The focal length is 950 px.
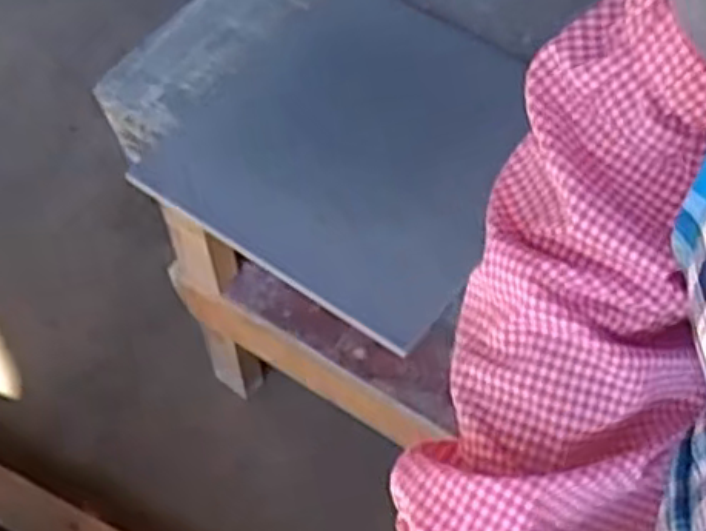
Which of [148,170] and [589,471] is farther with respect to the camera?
[148,170]

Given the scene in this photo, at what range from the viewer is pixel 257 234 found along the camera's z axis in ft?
2.733

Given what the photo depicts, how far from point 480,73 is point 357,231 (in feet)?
0.728

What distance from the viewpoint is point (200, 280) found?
1193mm

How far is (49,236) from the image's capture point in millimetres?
1620

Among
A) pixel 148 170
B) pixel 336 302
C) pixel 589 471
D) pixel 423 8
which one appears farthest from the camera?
pixel 423 8

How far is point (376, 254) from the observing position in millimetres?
825

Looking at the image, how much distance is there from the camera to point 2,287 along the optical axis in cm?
163.5

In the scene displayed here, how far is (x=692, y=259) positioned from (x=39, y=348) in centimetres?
146.0

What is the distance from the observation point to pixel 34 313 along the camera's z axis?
63.14 inches

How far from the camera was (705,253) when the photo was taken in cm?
25.3

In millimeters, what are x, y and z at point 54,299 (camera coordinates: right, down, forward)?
(-473, 57, 1600)

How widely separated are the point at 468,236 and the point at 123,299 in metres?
0.884

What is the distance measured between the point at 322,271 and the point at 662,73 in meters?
0.518

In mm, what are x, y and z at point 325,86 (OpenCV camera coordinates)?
(-24, -170, 933)

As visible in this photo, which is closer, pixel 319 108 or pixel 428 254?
pixel 428 254

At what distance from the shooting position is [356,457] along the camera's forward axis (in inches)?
54.51

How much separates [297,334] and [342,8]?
38.2 centimetres

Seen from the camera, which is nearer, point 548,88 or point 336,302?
point 548,88

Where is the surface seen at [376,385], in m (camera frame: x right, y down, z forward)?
(0.028, 0.138, 1.083)

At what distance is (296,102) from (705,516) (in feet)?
1.976

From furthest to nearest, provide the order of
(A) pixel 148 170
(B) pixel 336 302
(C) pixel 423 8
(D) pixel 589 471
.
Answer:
(C) pixel 423 8
(A) pixel 148 170
(B) pixel 336 302
(D) pixel 589 471

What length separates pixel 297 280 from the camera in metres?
0.805
